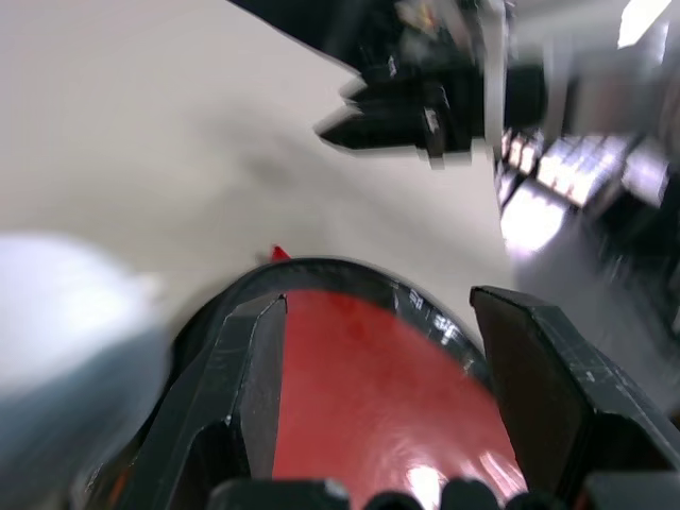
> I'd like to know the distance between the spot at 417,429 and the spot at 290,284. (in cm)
Approximately 9.3 cm.
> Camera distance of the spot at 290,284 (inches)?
Approximately 8.2 in.
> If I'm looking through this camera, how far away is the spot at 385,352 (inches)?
Approximately 8.7 in.
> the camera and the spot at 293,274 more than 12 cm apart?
Yes.
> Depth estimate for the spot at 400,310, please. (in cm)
Approximately 23.8 cm.
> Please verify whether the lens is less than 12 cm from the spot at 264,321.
Yes.
